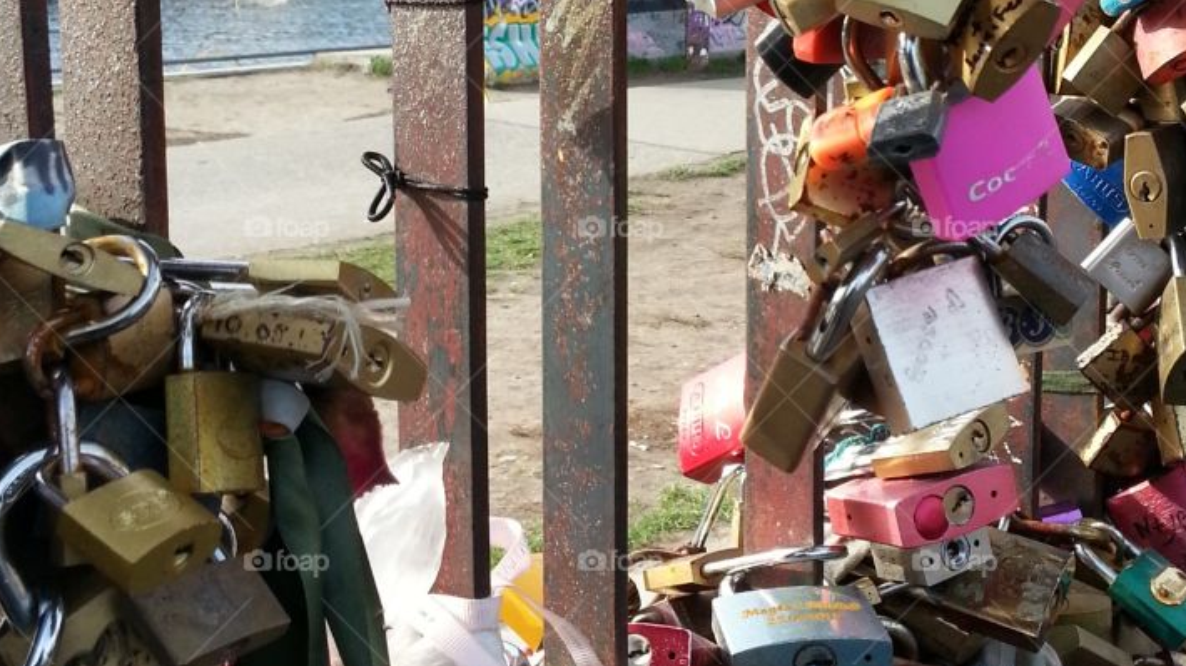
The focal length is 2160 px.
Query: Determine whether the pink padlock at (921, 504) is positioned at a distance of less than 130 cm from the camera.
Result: yes
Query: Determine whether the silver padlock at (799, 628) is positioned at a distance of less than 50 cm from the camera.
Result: no
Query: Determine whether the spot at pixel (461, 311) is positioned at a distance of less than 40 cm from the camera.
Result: no
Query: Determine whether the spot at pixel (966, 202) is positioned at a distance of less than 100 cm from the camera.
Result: yes
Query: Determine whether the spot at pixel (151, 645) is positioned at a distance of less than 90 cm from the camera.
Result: yes
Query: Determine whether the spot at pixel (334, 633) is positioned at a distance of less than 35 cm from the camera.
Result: no
